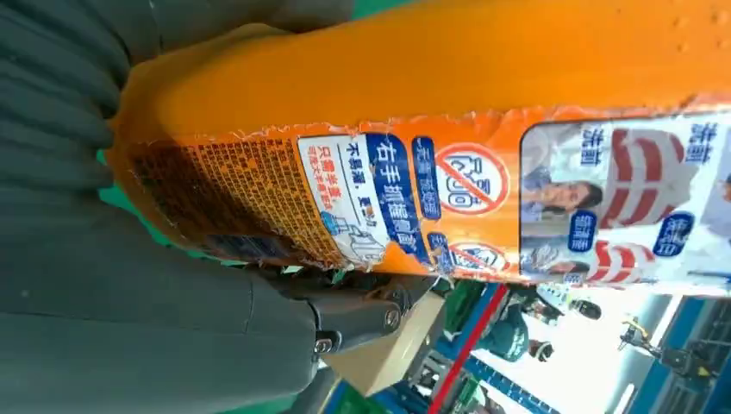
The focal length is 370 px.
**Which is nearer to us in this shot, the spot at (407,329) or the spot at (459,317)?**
the spot at (407,329)

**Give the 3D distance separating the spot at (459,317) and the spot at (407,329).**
~1.89 m

